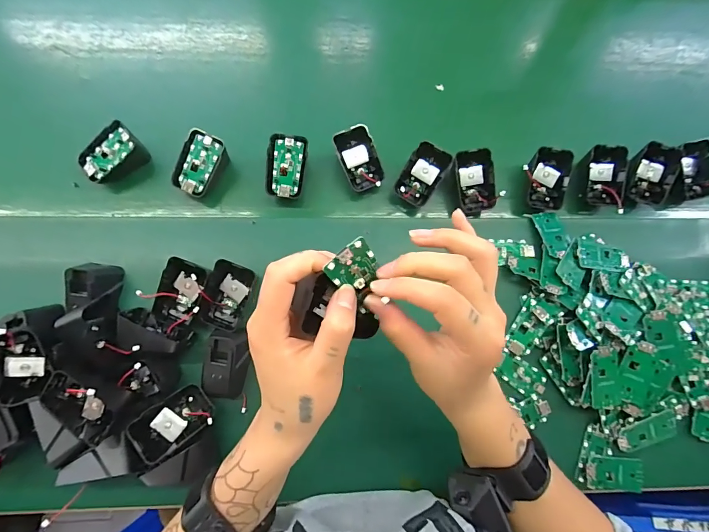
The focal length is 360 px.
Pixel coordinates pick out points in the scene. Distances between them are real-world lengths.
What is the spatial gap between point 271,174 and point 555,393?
1.287ft

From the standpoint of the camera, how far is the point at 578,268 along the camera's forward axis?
0.394 metres

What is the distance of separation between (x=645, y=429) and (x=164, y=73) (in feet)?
2.297

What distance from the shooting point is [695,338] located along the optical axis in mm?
398

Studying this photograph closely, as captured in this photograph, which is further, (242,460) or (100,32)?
(100,32)

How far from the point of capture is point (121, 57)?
465 millimetres

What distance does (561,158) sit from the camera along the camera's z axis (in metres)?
0.421

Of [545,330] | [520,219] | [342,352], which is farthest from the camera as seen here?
[520,219]

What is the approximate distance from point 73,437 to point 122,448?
0.043m

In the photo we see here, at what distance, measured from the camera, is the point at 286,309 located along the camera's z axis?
224 millimetres

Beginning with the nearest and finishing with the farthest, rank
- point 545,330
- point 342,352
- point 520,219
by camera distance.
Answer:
point 342,352, point 545,330, point 520,219

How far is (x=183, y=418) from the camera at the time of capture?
36.2 cm

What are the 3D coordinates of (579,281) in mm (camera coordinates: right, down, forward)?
(239, 17, 386)

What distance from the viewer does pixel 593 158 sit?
0.426 m

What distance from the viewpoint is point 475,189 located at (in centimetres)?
43.2

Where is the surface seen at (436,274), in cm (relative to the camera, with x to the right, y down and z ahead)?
(5.0, 0.5, 22.2)

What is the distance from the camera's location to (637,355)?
37.8cm

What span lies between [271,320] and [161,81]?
1.387 feet

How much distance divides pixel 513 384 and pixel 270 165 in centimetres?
36.0

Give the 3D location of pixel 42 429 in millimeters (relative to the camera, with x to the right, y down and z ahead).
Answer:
(-281, 147, 327)

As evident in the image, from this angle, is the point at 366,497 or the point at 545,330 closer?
the point at 366,497

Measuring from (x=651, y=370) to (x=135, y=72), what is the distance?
0.693m

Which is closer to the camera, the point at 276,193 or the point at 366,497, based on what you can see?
the point at 366,497
